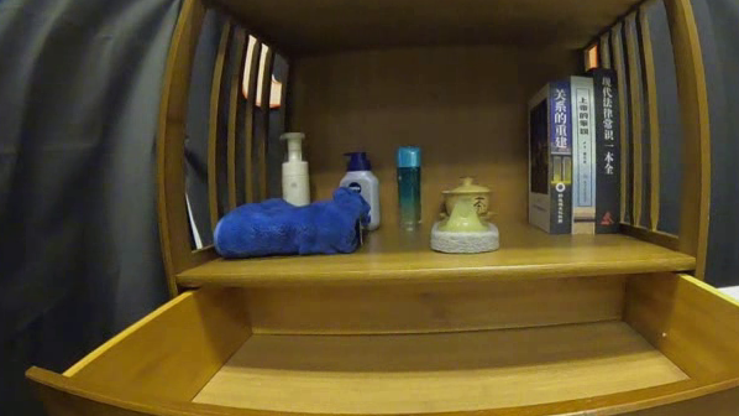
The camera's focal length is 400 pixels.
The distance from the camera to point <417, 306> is 46 centimeters.
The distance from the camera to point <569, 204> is 50 centimeters.
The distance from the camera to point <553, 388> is 29 centimeters.
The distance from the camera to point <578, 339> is 39 centimeters.
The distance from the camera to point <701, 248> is 29 centimeters.
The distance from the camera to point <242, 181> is 57 centimeters.
